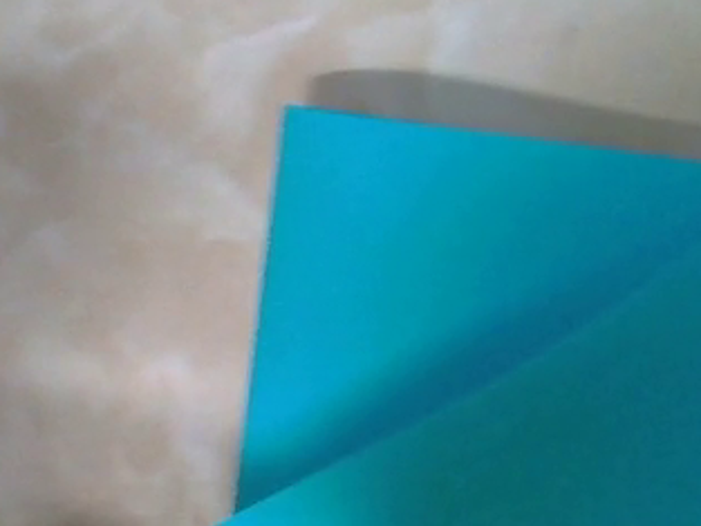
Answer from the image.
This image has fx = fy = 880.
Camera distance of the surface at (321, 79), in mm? about 120 mm
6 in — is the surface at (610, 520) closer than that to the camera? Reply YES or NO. YES
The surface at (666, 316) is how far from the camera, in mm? about 91 mm
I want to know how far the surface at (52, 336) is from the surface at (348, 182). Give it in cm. about 7.2 cm
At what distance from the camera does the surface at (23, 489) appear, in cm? about 16.5 cm
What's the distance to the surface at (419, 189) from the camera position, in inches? about 4.3 in
